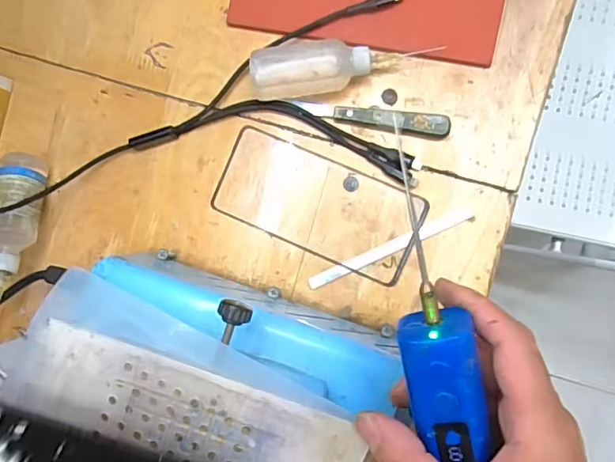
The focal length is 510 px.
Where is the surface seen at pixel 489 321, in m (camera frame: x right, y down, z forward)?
(0.085, 0.042, 0.237)

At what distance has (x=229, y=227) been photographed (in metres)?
0.398

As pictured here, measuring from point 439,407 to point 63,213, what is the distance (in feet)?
1.068

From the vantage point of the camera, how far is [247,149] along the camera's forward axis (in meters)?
0.396

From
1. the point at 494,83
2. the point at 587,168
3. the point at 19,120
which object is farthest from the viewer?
the point at 587,168

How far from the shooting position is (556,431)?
0.216 m

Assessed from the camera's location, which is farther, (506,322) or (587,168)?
(587,168)

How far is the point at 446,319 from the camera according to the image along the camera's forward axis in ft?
0.802

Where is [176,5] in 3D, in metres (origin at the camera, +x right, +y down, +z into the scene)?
(-0.101, -0.174, 0.394)

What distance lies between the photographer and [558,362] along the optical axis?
1065mm

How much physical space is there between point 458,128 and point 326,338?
0.185 m

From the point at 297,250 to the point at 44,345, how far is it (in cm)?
18.6

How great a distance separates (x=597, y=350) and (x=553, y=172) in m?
0.586

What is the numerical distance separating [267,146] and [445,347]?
222 millimetres

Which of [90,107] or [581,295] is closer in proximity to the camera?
[90,107]

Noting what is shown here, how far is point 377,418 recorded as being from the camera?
0.242 m

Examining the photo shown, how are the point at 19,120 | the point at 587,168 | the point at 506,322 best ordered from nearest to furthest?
1. the point at 506,322
2. the point at 19,120
3. the point at 587,168

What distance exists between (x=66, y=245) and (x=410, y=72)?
11.94 inches

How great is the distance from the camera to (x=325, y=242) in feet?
1.284

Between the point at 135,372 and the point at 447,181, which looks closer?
the point at 135,372

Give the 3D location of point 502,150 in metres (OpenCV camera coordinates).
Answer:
(0.143, -0.059, 0.373)

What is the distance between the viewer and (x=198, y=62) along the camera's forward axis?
39.7 cm

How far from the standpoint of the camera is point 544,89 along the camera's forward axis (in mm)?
369
